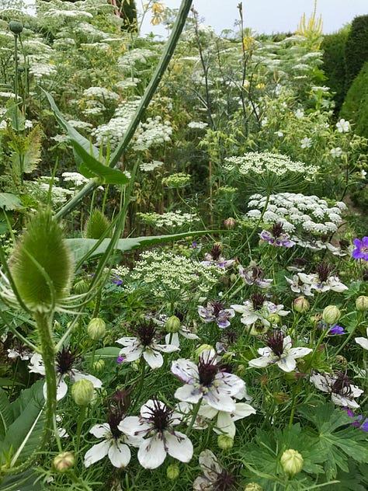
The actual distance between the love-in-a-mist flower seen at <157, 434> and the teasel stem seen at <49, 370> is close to 5in.
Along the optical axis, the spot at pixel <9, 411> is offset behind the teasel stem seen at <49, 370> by 7in.
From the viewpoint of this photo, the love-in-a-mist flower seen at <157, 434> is 20in away.
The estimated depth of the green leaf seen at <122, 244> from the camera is 20in.
